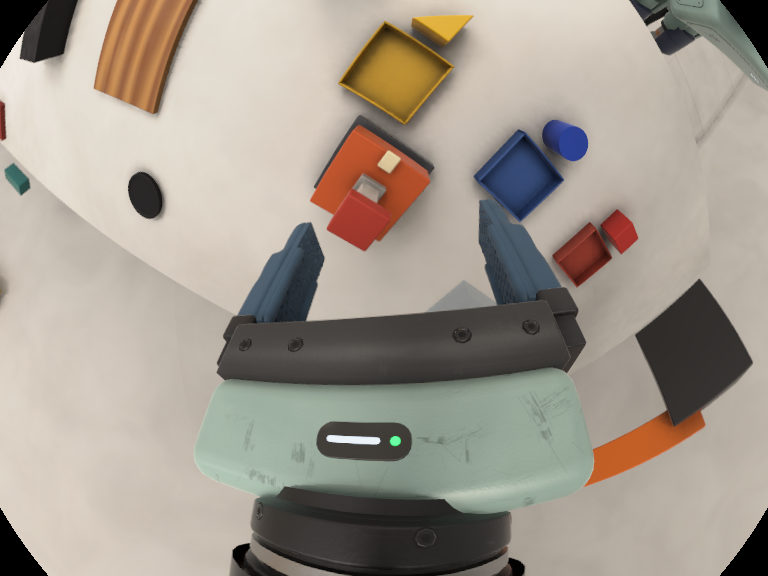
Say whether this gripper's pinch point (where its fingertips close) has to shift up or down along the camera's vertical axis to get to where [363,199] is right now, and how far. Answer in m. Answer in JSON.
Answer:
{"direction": "up", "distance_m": 0.037}

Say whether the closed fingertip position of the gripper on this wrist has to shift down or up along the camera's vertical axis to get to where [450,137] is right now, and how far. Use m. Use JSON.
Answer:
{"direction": "up", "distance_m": 0.148}

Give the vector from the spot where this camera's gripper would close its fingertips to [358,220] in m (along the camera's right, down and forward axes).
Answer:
(-0.028, -0.021, 0.060)

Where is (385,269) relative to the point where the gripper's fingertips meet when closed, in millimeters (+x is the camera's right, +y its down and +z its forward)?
(-5, 4, 276)

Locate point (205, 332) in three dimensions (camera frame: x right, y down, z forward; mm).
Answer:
(-616, 154, 769)

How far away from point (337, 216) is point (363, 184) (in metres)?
0.062

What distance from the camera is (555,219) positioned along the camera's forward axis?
33.8 centimetres

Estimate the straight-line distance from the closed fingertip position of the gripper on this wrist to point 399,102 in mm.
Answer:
206

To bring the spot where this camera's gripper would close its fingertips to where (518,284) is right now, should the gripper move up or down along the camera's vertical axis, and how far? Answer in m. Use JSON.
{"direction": "down", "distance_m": 0.032}

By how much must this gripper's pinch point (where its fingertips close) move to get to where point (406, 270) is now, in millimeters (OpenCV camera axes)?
(29, 5, 275)

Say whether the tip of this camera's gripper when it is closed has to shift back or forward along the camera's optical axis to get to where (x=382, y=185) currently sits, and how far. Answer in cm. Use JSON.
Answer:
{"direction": "forward", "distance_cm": 11.2}

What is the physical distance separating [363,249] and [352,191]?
5.2 cm

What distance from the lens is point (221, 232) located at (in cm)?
38.7

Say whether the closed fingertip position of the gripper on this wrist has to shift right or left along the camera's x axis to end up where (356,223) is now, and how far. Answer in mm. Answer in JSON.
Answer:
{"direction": "left", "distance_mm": 29}

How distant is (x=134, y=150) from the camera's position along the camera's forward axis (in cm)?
26.8

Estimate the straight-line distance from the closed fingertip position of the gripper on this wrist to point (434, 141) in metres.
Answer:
0.205

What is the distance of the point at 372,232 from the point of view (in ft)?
0.712

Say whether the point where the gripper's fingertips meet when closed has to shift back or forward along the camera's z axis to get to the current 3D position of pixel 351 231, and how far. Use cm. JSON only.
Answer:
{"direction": "forward", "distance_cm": 6.8}

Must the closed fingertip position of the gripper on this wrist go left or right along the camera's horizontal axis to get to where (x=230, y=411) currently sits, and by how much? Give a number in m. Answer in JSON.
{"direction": "left", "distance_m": 0.045}

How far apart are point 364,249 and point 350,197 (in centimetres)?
5.0
